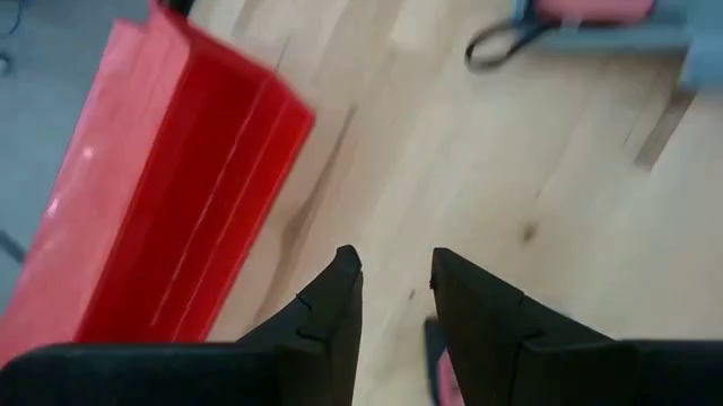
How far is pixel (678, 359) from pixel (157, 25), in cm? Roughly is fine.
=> I'd say 24 centimeters.
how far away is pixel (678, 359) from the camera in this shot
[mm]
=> It's roughly 35 millimeters from the lens.
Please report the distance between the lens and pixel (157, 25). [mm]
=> Close to 190 millimeters.
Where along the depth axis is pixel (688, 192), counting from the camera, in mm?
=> Roughly 188 millimeters.
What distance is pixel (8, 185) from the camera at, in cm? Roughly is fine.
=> That's 172 centimeters.
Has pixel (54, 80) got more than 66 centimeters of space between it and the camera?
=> yes
